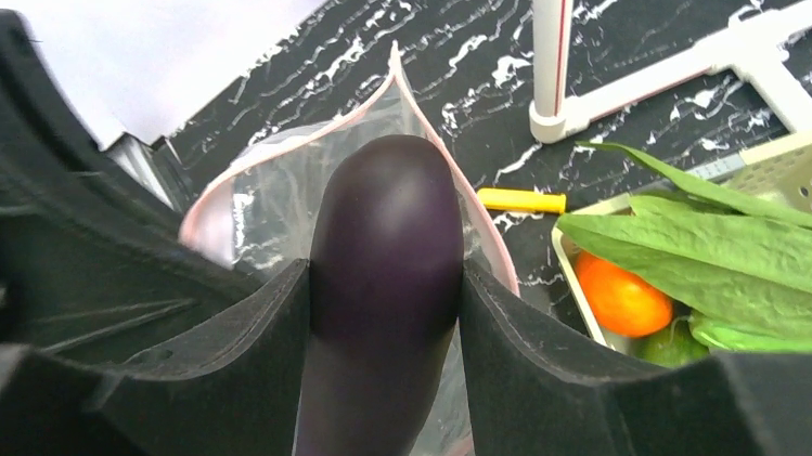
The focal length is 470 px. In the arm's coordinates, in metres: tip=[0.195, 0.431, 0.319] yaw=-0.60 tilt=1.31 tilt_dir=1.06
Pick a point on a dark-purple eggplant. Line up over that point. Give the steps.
Dark-purple eggplant: at (386, 236)
Spot straight below the gripper: (385, 267)
Offset right in the picture ≈ 0.010 m
Offset up in the picture ≈ -0.003 m
Picture right, in the arm's axes = (cos(yaw), sin(yaw)) = (cos(-0.60), sin(-0.60)) = (0.825, -0.565)
Picture up, in the arm's axes = (-sin(yaw), cos(yaw)) = (0.565, 0.825)
Move = offset right × picture right + offset up × picture up = 0.010 × (0.825, -0.565) + (-0.003) × (0.565, 0.825) = (0.007, -0.008) m
Target = tip + move = (0.195, 0.431) + (0.007, -0.008) = (0.202, 0.423) m
Length of the move = √(0.007² + (-0.008)²) = 0.011 m
Already lined up (within 0.02 m)? 0.011 < 0.02, so yes
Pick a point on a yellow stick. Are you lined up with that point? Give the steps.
Yellow stick: at (522, 202)
Spot straight below the gripper: (385, 267)
Offset right in the picture ≈ 0.048 m
Offset up in the picture ≈ 0.141 m
Picture right, in the arm's axes = (cos(yaw), sin(yaw)) = (cos(-0.60), sin(-0.60)) = (0.825, -0.565)
Picture up, in the arm's axes = (-sin(yaw), cos(yaw)) = (0.565, 0.825)
Move = offset right × picture right + offset up × picture up = 0.048 × (0.825, -0.565) + 0.141 × (0.565, 0.825) = (0.119, 0.089) m
Target = tip + move = (0.195, 0.431) + (0.119, 0.089) = (0.314, 0.520) m
Length of the move = √(0.119² + 0.089²) = 0.149 m
Lined up (within 0.02 m)? 0.149 ≥ 0.02, so no
